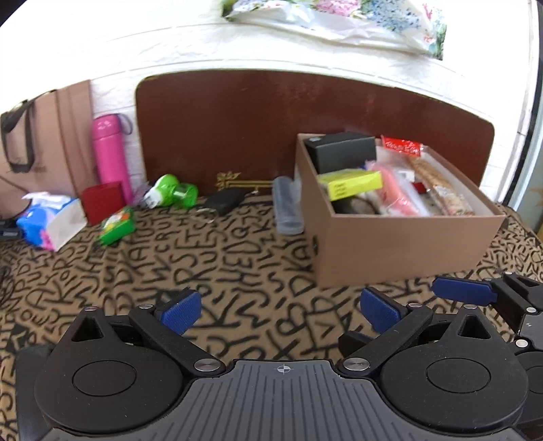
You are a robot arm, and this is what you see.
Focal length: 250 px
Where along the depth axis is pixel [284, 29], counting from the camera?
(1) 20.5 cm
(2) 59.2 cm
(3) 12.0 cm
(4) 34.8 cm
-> (4) 34.8 cm
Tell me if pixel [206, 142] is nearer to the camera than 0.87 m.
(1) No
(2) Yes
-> (2) Yes
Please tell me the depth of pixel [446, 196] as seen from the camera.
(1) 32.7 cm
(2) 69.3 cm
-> (1) 32.7 cm
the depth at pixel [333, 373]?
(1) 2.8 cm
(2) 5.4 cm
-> (2) 5.4 cm
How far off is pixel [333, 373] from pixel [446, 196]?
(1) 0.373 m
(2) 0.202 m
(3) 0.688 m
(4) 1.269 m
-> (1) 0.373 m
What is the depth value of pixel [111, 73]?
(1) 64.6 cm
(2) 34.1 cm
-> (2) 34.1 cm
